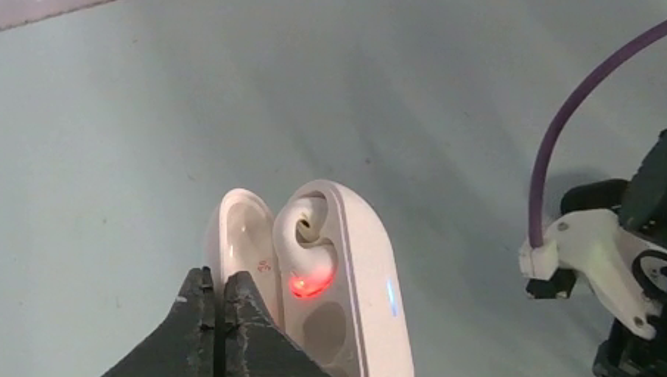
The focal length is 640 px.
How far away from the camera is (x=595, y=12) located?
0.67 meters

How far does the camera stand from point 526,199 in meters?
0.54

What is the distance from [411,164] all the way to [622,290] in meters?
0.20

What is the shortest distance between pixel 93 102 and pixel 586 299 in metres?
0.42

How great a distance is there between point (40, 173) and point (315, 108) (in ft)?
0.77

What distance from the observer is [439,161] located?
0.54m

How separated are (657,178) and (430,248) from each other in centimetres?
20.4

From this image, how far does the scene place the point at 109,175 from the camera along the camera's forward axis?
0.48m

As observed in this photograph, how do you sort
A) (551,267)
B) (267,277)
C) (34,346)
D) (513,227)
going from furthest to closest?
1. (513,227)
2. (34,346)
3. (551,267)
4. (267,277)

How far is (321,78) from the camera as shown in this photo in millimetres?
570

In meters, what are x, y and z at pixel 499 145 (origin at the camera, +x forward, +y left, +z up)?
(0.563, -0.136, 0.036)

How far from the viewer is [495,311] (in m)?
0.48

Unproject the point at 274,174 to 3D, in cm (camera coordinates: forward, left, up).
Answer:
(51.1, 4.9, 1.1)

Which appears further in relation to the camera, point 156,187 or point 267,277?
point 156,187

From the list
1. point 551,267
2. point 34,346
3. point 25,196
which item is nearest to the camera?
point 551,267

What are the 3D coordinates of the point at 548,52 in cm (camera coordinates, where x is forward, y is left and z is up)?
(62.7, -19.4, 12.5)

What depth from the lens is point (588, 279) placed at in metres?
0.38

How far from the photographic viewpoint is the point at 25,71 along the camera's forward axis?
0.53 meters

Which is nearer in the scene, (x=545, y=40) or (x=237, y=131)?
(x=237, y=131)

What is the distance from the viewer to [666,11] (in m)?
0.68

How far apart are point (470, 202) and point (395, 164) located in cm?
6.6

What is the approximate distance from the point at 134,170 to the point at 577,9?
17.96 inches

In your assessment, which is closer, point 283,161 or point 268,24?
point 283,161
